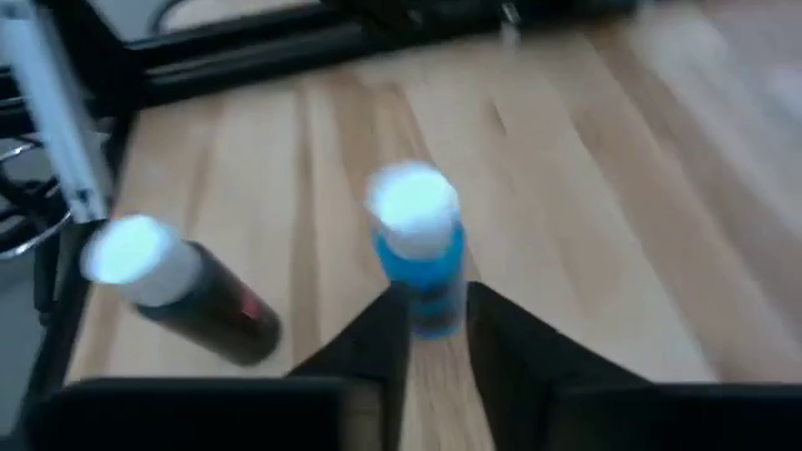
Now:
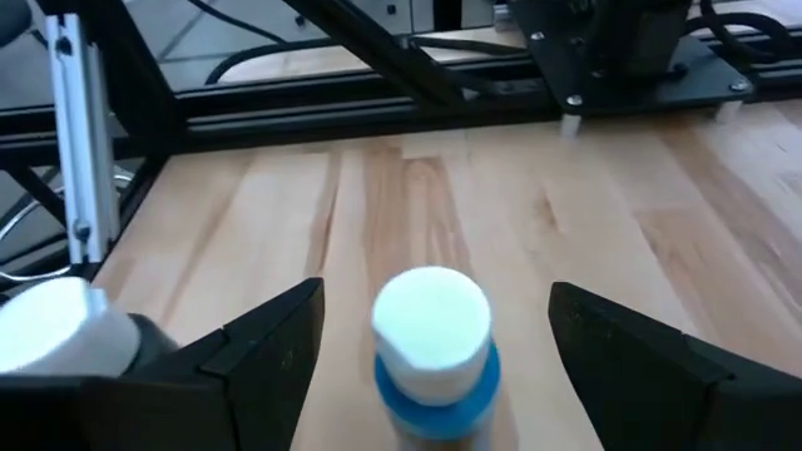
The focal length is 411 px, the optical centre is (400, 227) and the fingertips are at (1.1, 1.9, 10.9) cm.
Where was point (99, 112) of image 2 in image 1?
[66, 72]
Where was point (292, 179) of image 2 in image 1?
[264, 119]
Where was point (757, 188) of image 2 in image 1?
[664, 77]
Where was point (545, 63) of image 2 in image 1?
out of view
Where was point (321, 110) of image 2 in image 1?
[277, 48]
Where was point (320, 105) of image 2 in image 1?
[274, 43]
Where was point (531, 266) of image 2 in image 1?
[487, 165]
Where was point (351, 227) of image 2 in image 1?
[329, 153]
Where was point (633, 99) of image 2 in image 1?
[564, 6]
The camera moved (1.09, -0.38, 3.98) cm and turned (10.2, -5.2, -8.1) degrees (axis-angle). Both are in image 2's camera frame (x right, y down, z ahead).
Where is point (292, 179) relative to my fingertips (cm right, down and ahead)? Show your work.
Match in image 1: (264, 119)
Lens distortion: small
Corrected for the turn = (264, 119) rotated by (-10.2, 5.2, 8.1) degrees = (318, 182)
Disparity in x = 318 − 292 = 26 px
Pixels from centre = 318 − 400 = -82 px
Depth = (focal length × move right − pixels from centre × move ahead) / disparity = (411 × 1.09 − (-82) × 3.98) / 26 = (447.99 − (-326.36)) / 26 = 774.35 / 26 = 29.8 cm
Right of the camera = (x − centre x) × depth / focal length = (292 − 400) × 29.8 / 411 = -7.8 cm
Down from the camera = (y − centre y) × depth / focal length = (179 − 227) × 29.8 / 411 = -3.5 cm
From the fingertips = (right, down, depth) − fingertips = (-7.8, -3.5, 29.8) − (1.1, 1.9, 10.9) = (-8.9, -5.4, 18.9) cm
Between the fingers? no
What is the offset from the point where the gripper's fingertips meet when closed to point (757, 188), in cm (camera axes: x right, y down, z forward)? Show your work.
Match in image 1: (664, 77)
Lens distortion: small
Corrected for the turn = (664, 77) rotated by (-10.2, 5.2, 8.1) degrees = (722, 190)
Disparity in x = 722 − 757 = -35 px
Pixels from centre = 722 − 400 = 322 px
Depth = (focal length × move right − pixels from centre × move ahead) / disparity = (411 × 1.09 − 322 × 3.98) / (-35) = (447.99 − 1281.56) / (-35) = -833.57 / (-35) = 23.8 cm
Right of the camera ≈ 21.0 cm
Down from the camera ≈ -2.3 cm
From the fingertips = (right, down, depth) − fingertips = (21.0, -2.3, 23.8) − (1.1, 1.9, 10.9) = (19.9, -4.2, 12.9) cm
Between the fingers? no
